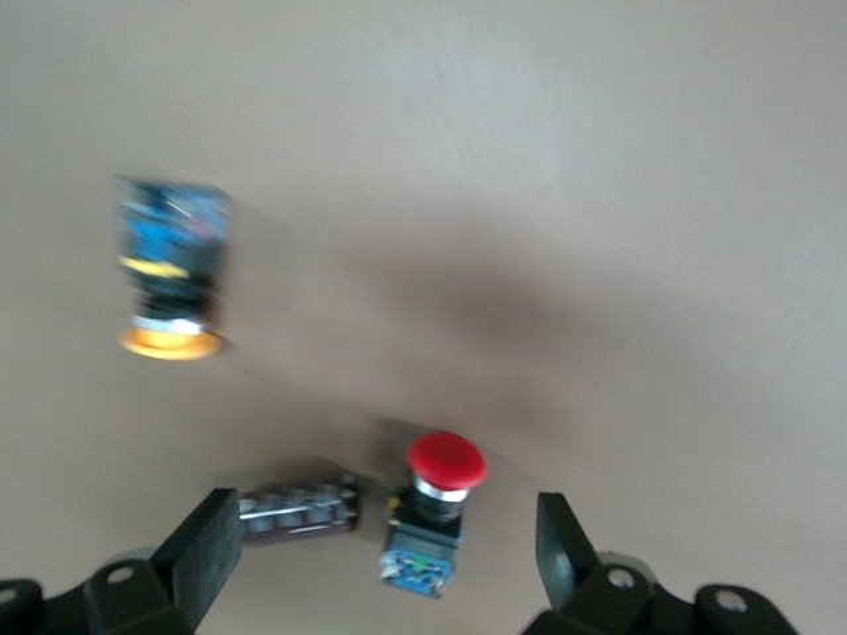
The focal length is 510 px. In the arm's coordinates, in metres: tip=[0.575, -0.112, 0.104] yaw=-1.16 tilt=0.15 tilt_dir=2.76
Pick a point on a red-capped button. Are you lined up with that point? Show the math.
Red-capped button: at (436, 508)
Where the gripper would land: (425, 391)
Offset right in the image ≈ 0.007 m
Offset up in the image ≈ -0.050 m
Image right, in the arm's axes = (cos(yaw), sin(yaw)) = (cos(-1.16), sin(-1.16)) = (0.399, -0.917)
Image up, in the arm's axes = (-sin(yaw), cos(yaw)) = (0.917, 0.399)
Move = offset right * image right + offset up * image up = 0.007 * (0.399, -0.917) + (-0.050) * (0.917, 0.399) = (-0.043, -0.026) m
Target = tip + move = (0.575, -0.112) + (-0.043, -0.026) = (0.532, -0.138) m
Length of the move = sqrt((-0.043)^2 + (-0.026)^2) = 0.050 m
Lined up (within 0.02 m)? 0.050 >= 0.02, so no
